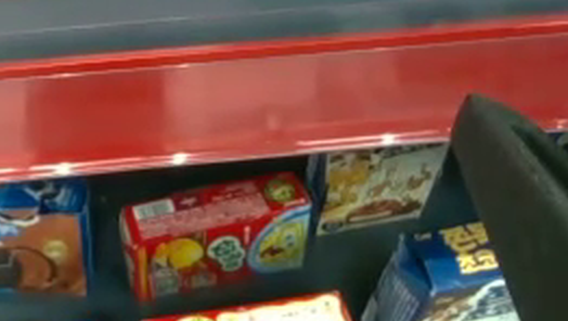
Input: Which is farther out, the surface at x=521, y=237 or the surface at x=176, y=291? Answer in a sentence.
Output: The surface at x=176, y=291 sits farther back.
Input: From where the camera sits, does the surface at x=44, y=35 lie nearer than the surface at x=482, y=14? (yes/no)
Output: yes
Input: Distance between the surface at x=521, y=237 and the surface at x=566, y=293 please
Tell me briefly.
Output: Roughly 13 mm in a straight line.
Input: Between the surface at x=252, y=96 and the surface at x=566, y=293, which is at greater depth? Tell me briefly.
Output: The surface at x=252, y=96.
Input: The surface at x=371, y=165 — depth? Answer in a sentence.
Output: The camera is 603 mm from the surface at x=371, y=165.
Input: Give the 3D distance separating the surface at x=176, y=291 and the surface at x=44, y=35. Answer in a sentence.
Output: It's about 400 mm.
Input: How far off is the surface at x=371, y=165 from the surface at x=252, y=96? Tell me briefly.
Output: Close to 381 mm.
